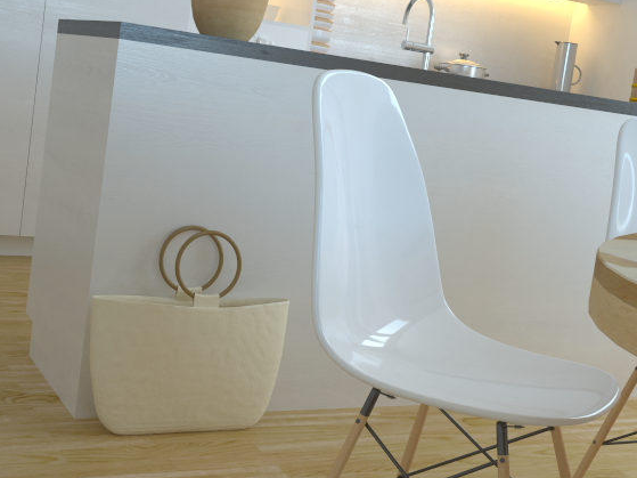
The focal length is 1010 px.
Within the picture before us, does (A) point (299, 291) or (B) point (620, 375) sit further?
(B) point (620, 375)

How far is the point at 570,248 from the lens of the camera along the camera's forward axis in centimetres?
309

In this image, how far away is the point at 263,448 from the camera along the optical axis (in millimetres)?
2426

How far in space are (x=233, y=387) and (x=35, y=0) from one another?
7.07ft

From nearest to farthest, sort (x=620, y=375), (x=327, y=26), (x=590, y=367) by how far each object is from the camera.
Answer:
(x=590, y=367) < (x=620, y=375) < (x=327, y=26)

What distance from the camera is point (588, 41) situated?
19.1 feet

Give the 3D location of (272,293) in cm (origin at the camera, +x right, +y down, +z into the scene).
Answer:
(-12, 14, 264)

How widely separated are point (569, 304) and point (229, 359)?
1204 mm

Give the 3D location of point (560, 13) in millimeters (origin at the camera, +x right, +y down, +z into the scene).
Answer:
(1431, -1336, 5890)

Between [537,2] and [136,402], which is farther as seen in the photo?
[537,2]

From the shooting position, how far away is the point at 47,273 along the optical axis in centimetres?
276

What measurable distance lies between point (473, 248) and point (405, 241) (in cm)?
121

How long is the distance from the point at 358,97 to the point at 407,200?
21cm

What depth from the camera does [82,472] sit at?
2.15m

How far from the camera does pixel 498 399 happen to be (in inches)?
58.8

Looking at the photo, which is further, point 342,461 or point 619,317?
point 342,461

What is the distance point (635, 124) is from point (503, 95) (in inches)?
28.2

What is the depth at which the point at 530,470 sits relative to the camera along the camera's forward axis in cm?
253

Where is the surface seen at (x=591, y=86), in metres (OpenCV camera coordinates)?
(1.58, -0.88, 5.77)

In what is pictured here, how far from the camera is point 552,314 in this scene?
310 centimetres

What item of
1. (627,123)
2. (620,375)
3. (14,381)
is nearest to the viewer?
(627,123)

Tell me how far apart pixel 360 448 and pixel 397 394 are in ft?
3.79

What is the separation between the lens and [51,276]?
2.72 m
